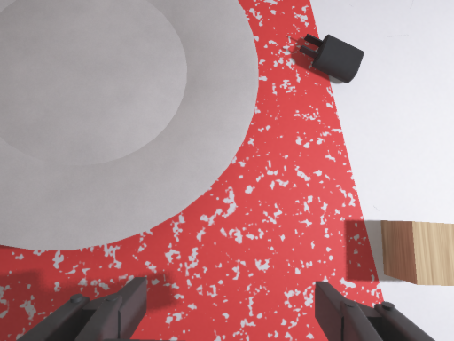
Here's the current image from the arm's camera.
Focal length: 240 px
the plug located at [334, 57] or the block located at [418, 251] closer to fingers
block
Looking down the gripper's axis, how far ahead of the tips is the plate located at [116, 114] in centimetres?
5.2
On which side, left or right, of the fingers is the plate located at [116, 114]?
left
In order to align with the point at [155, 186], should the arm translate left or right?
left
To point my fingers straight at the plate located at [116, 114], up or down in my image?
up
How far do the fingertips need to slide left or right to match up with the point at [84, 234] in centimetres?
left by 9.3
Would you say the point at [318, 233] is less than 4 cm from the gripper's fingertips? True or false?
false
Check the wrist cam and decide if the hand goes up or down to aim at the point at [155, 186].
up
